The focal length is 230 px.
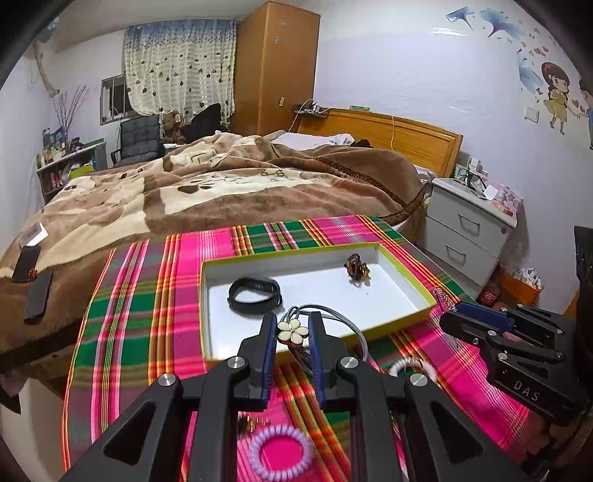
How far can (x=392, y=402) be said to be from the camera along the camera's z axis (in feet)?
0.21

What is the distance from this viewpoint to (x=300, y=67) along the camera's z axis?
5.123ft

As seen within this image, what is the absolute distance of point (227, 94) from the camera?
1975 mm

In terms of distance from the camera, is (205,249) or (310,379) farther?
(205,249)

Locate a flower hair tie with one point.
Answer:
(292, 331)

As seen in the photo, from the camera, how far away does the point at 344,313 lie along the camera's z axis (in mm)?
276

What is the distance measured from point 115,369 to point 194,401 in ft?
0.67

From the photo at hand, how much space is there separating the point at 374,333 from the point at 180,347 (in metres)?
0.21

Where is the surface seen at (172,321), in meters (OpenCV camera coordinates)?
(-0.147, 0.076, 0.240)

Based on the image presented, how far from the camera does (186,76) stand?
5.418 feet

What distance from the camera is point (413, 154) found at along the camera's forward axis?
1139mm

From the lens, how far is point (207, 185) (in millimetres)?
753

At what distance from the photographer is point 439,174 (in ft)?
3.39

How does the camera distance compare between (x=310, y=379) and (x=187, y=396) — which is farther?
(x=310, y=379)

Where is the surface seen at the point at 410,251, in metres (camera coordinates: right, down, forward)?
(0.235, -0.015, 0.420)

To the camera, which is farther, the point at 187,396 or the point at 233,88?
the point at 233,88

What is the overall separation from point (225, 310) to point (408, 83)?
5.461ft

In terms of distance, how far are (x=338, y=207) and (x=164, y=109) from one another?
2.35m

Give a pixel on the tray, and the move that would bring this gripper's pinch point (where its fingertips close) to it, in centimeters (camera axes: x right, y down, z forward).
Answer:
(408, 276), offset (16.9, -0.9, 17.6)
